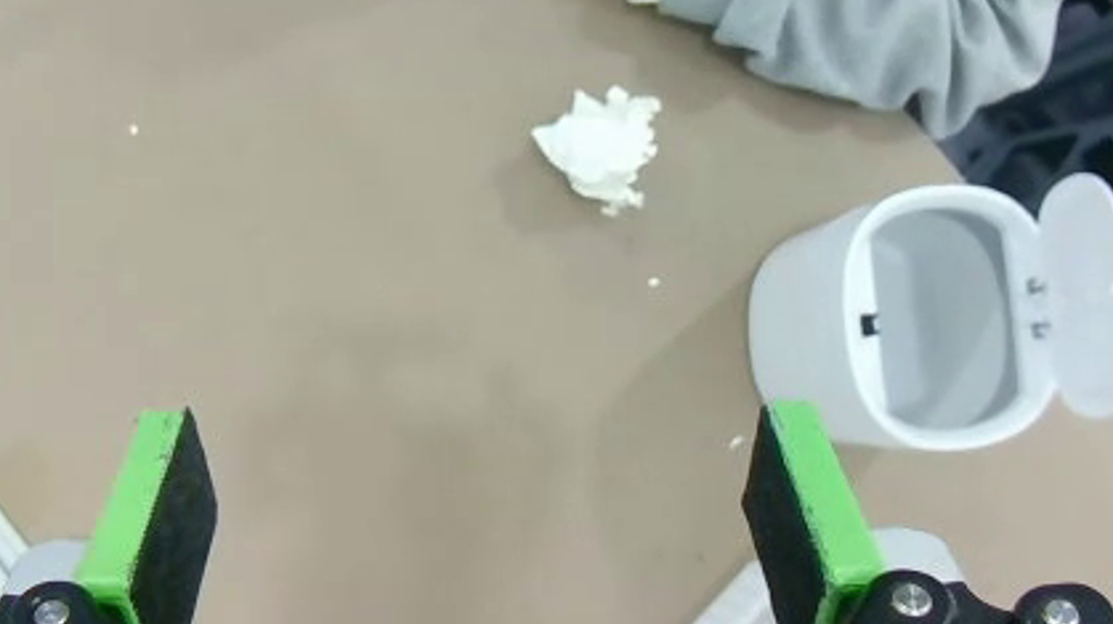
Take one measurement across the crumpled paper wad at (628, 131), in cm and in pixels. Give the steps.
Actual size ≈ 7.5 cm
Opposite edges: (567, 185), (661, 102)
Size in pixels = √((661 - 567)² + (185 - 102)²) = 125 px
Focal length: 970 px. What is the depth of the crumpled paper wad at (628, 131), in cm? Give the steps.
Depth = focal length · actual size / size in pixels = 970 · 7.5 / 125 = 58.2 cm
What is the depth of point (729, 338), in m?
0.577
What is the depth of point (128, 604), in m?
0.095
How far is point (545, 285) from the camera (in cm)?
56.5
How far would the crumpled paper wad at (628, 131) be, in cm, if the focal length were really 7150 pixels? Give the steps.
Depth = focal length · actual size / size in pixels = 7150 · 7.5 / 125 = 429.0 cm
